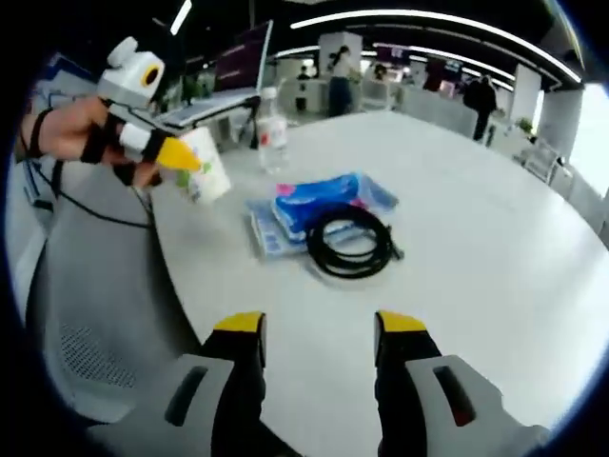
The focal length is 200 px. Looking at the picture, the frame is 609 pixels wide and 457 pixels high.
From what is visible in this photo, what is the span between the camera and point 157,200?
0.366m

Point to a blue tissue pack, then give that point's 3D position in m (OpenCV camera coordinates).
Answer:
(319, 203), at (0.008, -0.029, 0.275)

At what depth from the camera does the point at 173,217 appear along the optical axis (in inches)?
12.45

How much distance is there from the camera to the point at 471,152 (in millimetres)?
558

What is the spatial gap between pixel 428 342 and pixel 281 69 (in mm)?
5027

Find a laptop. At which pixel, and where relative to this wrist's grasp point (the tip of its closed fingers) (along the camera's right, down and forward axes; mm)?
(233, 71), offset (-281, -571, 370)

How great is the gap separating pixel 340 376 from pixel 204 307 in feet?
0.537

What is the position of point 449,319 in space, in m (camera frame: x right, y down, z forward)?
(0.153, 0.107, 0.169)

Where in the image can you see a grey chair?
[105,286]

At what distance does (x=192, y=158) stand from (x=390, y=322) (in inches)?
8.48

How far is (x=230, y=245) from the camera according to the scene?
0.264m

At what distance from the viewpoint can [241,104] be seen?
0.450 metres

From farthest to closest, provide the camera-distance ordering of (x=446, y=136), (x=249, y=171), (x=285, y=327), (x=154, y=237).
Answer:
(x=446, y=136), (x=249, y=171), (x=154, y=237), (x=285, y=327)

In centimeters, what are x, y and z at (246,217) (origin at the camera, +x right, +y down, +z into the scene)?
(-10.5, -1.0, 30.7)

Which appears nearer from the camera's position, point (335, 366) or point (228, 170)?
point (335, 366)

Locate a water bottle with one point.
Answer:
(271, 119)

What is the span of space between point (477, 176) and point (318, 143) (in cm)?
46.9

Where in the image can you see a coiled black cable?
[350,243]

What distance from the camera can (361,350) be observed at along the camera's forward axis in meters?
0.160

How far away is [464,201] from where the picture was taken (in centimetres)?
32.8

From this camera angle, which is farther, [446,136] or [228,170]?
[446,136]

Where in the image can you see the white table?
(495, 238)

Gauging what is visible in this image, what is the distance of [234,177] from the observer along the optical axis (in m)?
0.406
